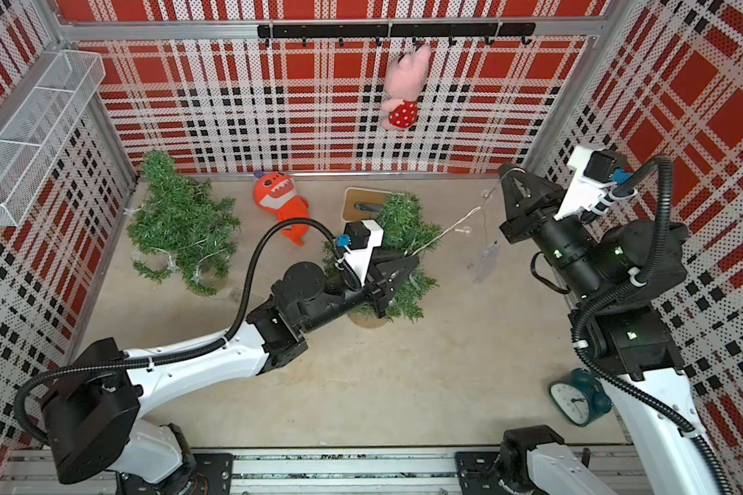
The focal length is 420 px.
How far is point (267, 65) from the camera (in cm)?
101.2
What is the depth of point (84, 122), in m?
1.053
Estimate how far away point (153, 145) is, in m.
1.197
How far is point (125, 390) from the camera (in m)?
0.427
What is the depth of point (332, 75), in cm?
103.6
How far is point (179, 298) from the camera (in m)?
0.974
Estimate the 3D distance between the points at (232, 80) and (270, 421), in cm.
78.1
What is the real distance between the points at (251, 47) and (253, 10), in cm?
8.7
